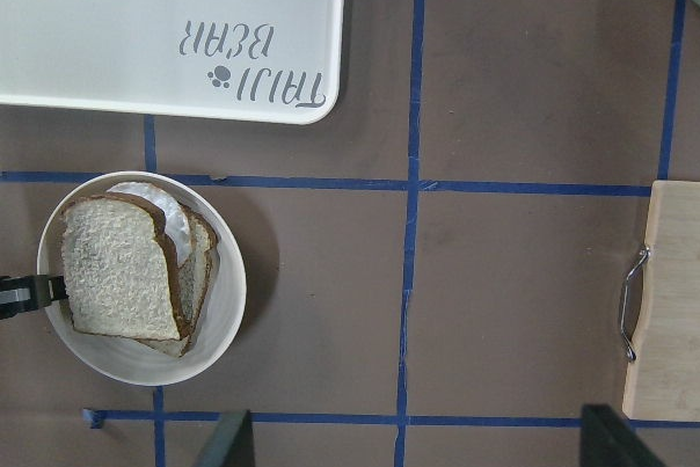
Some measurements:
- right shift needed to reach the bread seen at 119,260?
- No.
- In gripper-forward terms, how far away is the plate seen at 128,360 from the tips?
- 34.1 centimetres.
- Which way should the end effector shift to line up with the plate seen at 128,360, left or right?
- Left.
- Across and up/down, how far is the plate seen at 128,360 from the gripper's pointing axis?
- 24.6 centimetres left, 11.0 centimetres down.
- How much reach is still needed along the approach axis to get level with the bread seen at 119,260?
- 30.9 centimetres.
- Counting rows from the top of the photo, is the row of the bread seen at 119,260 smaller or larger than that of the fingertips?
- Smaller.
